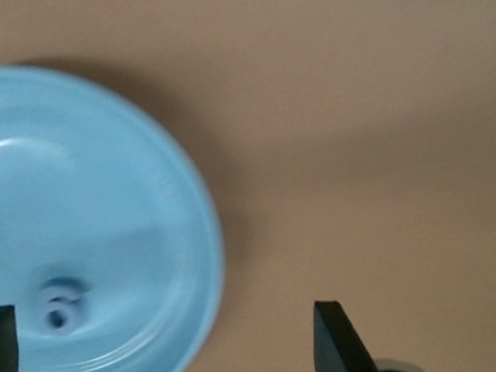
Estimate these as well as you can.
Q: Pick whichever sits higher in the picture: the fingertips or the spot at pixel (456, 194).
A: In the picture, the spot at pixel (456, 194) appears higher than the fingertips.
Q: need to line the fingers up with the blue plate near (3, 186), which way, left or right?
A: To grasp the blue plate near (3, 186), the jaws have to slide left.
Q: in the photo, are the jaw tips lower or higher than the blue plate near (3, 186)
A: The jaw tips are lower in the photo.
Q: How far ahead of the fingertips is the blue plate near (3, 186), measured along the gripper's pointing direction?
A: Projected onto the approach axis, the distance from the fingertips to the blue plate near (3, 186) comes to 102 millimeters.
